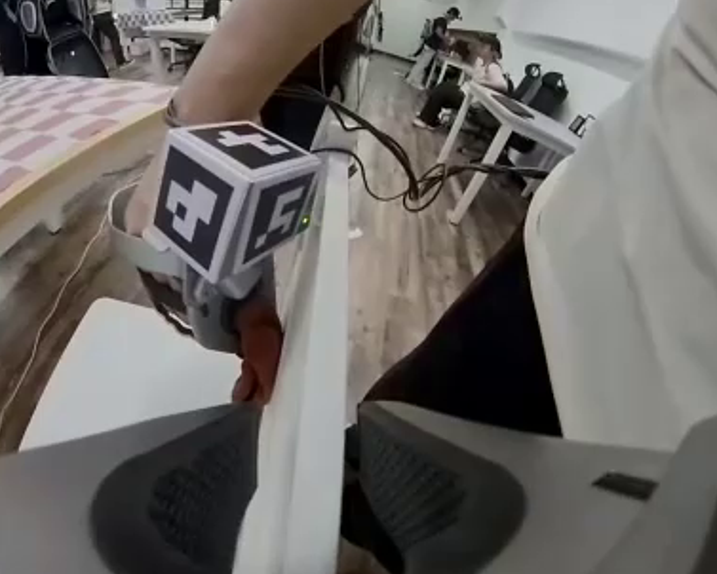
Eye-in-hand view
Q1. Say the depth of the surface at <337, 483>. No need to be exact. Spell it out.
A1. Eight centimetres.

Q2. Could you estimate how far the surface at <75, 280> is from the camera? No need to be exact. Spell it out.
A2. Seventy-nine centimetres.

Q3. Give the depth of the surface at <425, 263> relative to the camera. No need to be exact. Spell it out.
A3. One hundred fifty-three centimetres.

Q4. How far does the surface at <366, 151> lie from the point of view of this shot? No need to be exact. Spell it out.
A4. Two hundred seventeen centimetres.

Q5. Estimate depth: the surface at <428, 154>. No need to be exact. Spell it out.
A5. Two hundred fifty-two centimetres.

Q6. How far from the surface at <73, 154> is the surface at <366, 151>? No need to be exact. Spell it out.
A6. Two hundred eighteen centimetres.

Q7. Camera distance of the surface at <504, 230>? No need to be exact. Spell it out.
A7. Two hundred four centimetres.

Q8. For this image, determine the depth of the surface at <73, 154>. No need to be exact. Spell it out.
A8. Twenty-five centimetres.

